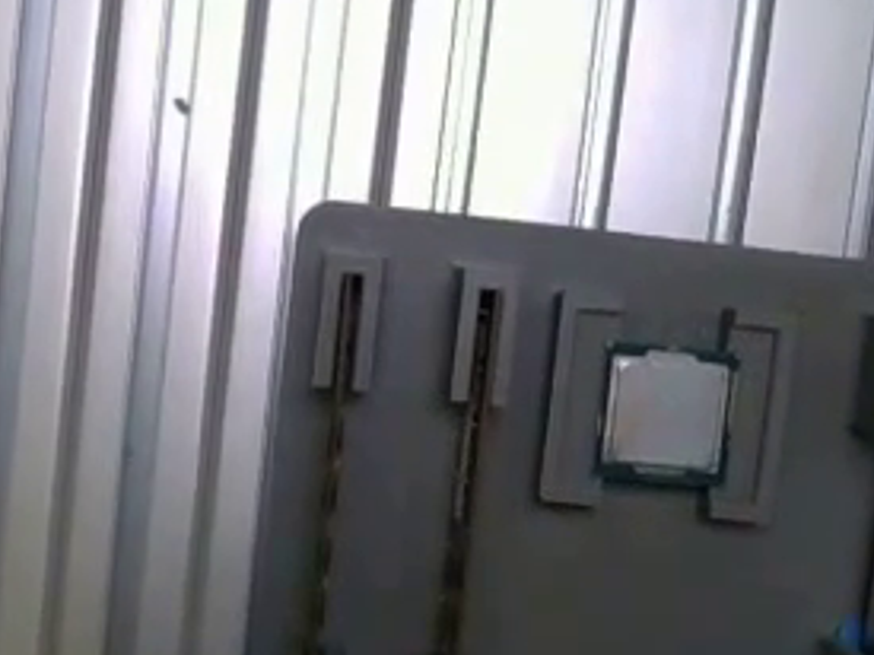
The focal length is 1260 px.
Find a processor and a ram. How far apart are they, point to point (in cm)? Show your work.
Processor: pixel (669, 414), depth ≈ 34.0 cm
Ram: pixel (456, 538), depth ≈ 34.9 cm
Difference across the image ≈ 6.7 cm
Depth difference = 34.9 − 34.0 = 0.9 cm
Straight-line distance = √(difference across the image² + depth difference²) = √(6.7² + 0.9²) = 6.8 cm
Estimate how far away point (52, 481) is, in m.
0.36
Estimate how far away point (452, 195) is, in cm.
35.1
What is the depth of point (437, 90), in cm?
34.9
